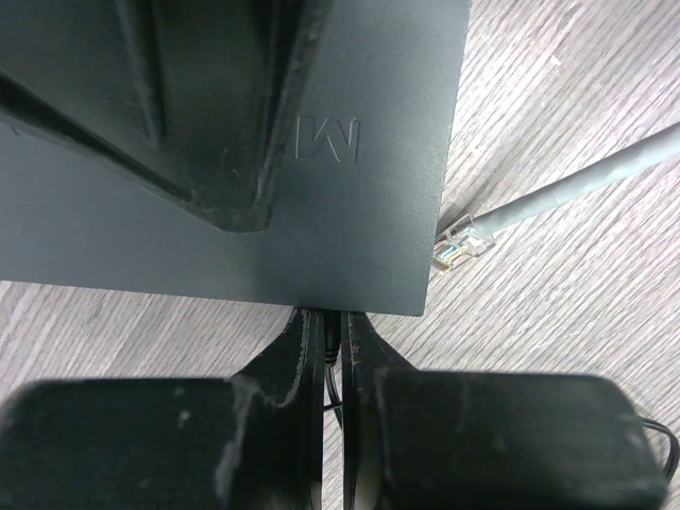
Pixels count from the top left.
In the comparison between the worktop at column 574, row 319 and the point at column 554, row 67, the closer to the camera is the point at column 554, row 67.
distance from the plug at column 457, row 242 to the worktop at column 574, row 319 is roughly 0.057 m
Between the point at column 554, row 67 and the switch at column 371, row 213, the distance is 0.074 m.
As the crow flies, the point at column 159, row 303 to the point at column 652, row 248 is 0.176 m.
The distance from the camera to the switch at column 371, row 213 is 0.116 m.
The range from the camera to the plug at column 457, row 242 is 0.135 m.
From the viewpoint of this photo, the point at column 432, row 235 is 0.117 m away.
